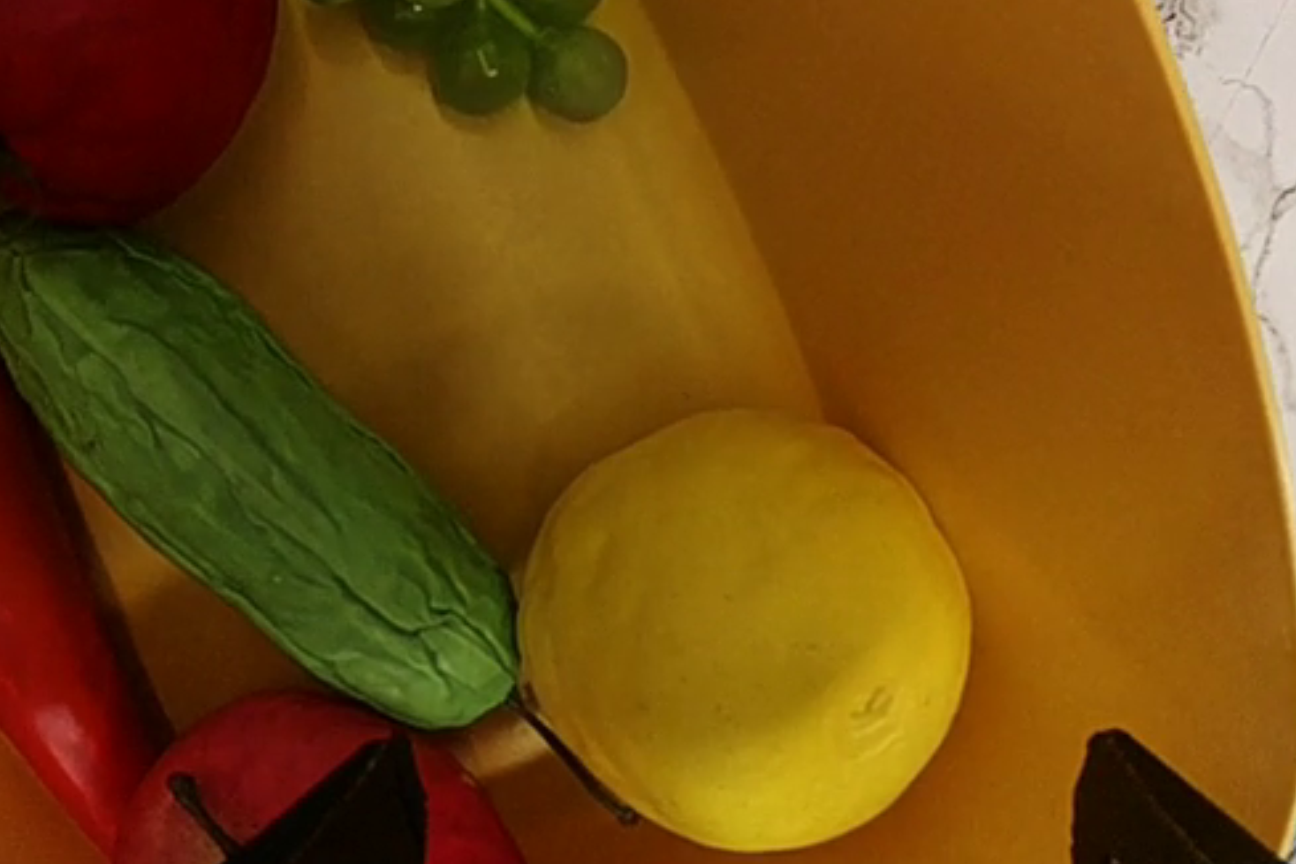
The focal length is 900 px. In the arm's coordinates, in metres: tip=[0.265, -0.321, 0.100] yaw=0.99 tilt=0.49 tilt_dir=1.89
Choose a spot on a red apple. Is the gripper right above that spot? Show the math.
Red apple: at (263, 748)
Going straight down, the gripper lands at: (694, 710)
Offset right in the image ≈ -0.067 m
Offset up in the image ≈ -0.015 m
Image right, in the arm's axes = (cos(yaw), sin(yaw)) = (cos(0.99), sin(0.99)) = (0.549, 0.836)
Image up, in the arm's axes = (-sin(yaw), cos(yaw)) = (-0.836, 0.549)
Move = offset right × image right + offset up × image up = -0.067 × (0.549, 0.836) + (-0.015) × (-0.836, 0.549) = (-0.024, -0.064) m
Target = tip + move = (0.265, -0.321) + (-0.024, -0.064) = (0.241, -0.385) m
Distance to move = √((-0.024)² + (-0.064)²) = 0.068 m
Lined up (within 0.02 m)? 0.068 ≥ 0.02, so no
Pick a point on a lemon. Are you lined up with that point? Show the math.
Lemon: at (748, 600)
Going straight down, the gripper lands at: (694, 710)
Offset right in the image ≈ 0.009 m
Offset up in the image ≈ 0.014 m
Image right, in the arm's axes = (cos(yaw), sin(yaw)) = (cos(0.99), sin(0.99)) = (0.549, 0.836)
Image up, in the arm's axes = (-sin(yaw), cos(yaw)) = (-0.836, 0.549)
Move = offset right × image right + offset up × image up = 0.009 × (0.549, 0.836) + 0.014 × (-0.836, 0.549) = (-0.007, 0.015) m
Target = tip + move = (0.265, -0.321) + (-0.007, 0.015) = (0.258, -0.306) m
Distance to move = √((-0.007)² + 0.015²) = 0.017 m
Lined up (within 0.02 m)? 0.017 < 0.02, so yes
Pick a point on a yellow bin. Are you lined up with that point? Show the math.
Yellow bin: at (894, 192)
Going straight down, the gripper lands at: (694, 710)
Offset right in the image ≈ 0.031 m
Offset up in the image ≈ 0.069 m
Image right, in the arm's axes = (cos(yaw), sin(yaw)) = (cos(0.99), sin(0.99)) = (0.549, 0.836)
Image up, in the arm's axes = (-sin(yaw), cos(yaw)) = (-0.836, 0.549)
Move = offset right × image right + offset up × image up = 0.031 × (0.549, 0.836) + 0.069 × (-0.836, 0.549) = (-0.041, 0.064) m
Target = tip + move = (0.265, -0.321) + (-0.041, 0.064) = (0.224, -0.257) m
Distance to move = √((-0.041)² + 0.064²) = 0.076 m
Lined up (within 0.02 m)? 0.076 ≥ 0.02, so no
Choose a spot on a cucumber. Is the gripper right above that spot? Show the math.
Cucumber: at (157, 382)
Going straight down, the gripper lands at: (694, 710)
Offset right in the image ≈ -0.075 m
Offset up in the image ≈ 0.045 m
Image right, in the arm's axes = (cos(yaw), sin(yaw)) = (cos(0.99), sin(0.99)) = (0.549, 0.836)
Image up, in the arm's axes = (-sin(yaw), cos(yaw)) = (-0.836, 0.549)
Move = offset right × image right + offset up × image up = -0.075 × (0.549, 0.836) + 0.045 × (-0.836, 0.549) = (-0.079, -0.038) m
Target = tip + move = (0.265, -0.321) + (-0.079, -0.038) = (0.186, -0.359) m
Distance to move = √((-0.079)² + (-0.038)²) = 0.088 m
Lined up (within 0.02 m)? 0.088 ≥ 0.02, so no
